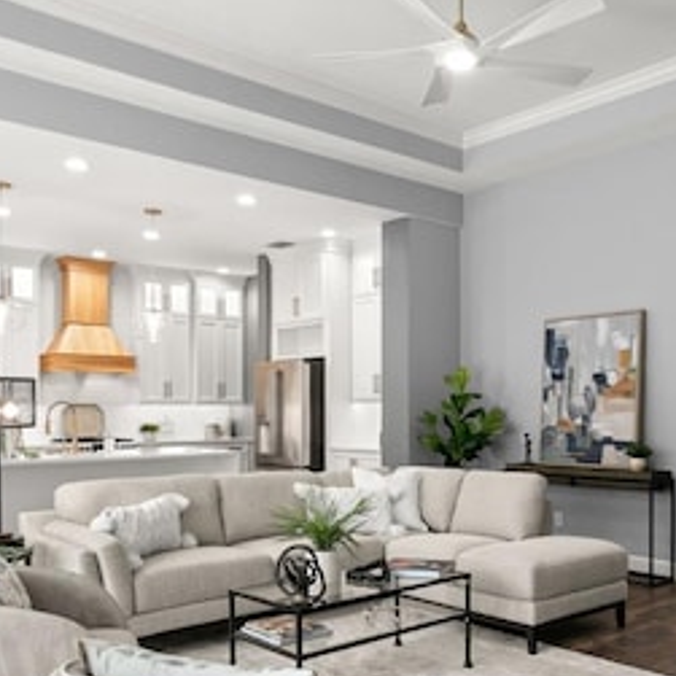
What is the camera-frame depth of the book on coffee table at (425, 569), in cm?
448.2
